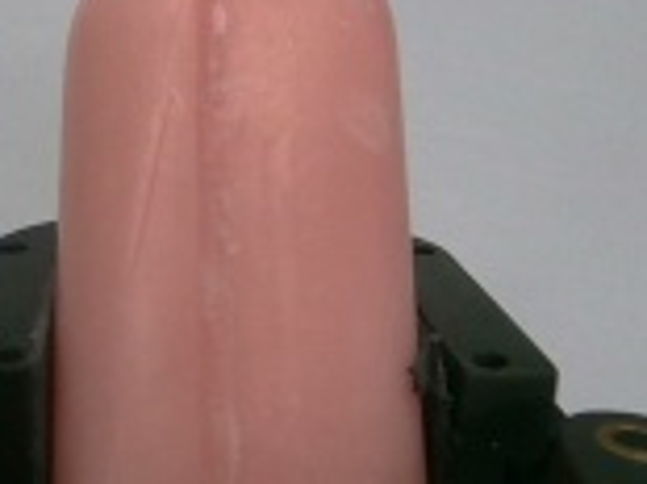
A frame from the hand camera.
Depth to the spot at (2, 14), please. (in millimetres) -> 220mm
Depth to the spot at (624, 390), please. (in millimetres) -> 214mm
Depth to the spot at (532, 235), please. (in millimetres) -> 227mm
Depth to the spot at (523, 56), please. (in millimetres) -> 249mm
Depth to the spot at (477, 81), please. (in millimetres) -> 243mm
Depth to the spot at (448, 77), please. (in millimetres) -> 241mm
